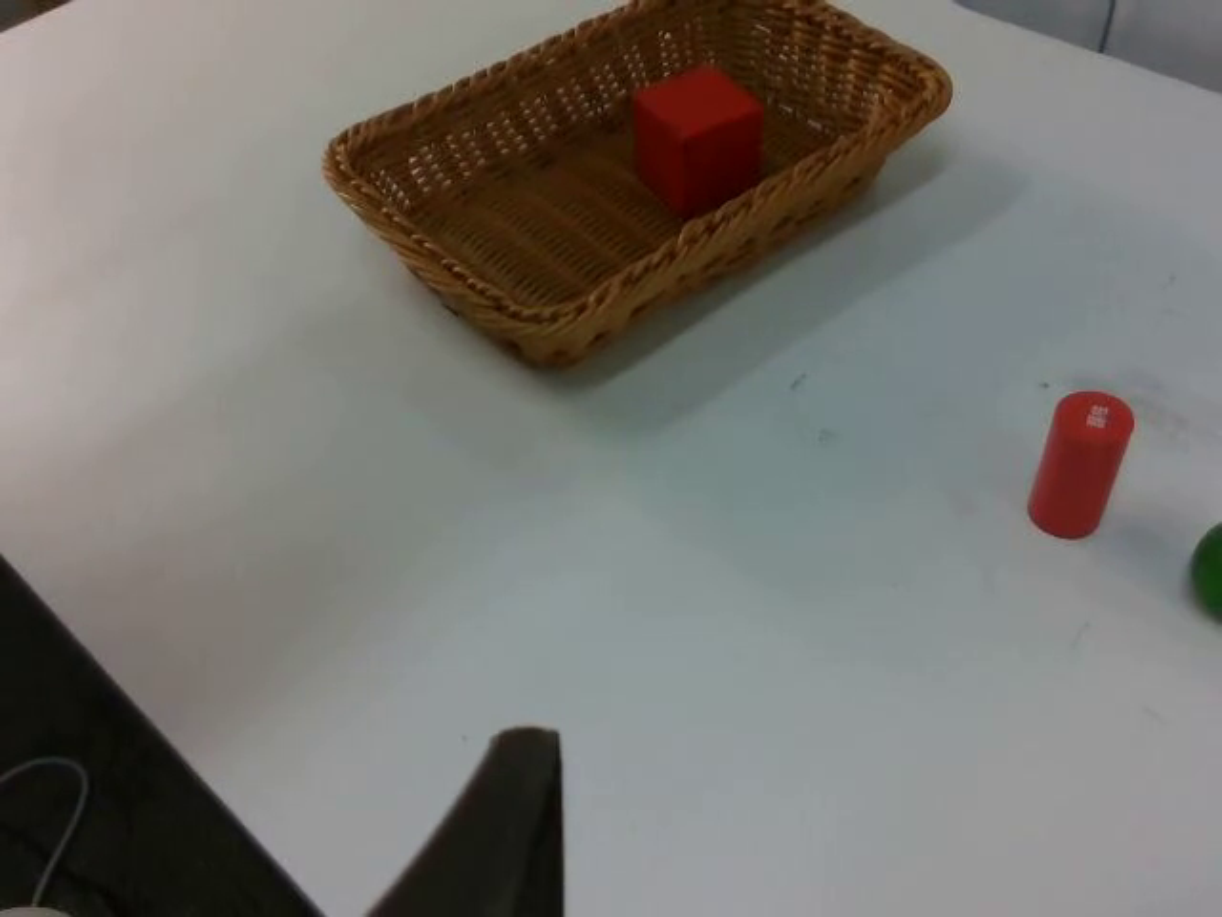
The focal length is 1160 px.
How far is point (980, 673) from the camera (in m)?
0.443
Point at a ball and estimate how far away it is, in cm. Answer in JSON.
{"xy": [1211, 570], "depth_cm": 44.0}
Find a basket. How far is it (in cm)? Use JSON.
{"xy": [575, 329], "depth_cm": 51.4}
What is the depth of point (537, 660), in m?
0.457
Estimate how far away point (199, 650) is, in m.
0.470
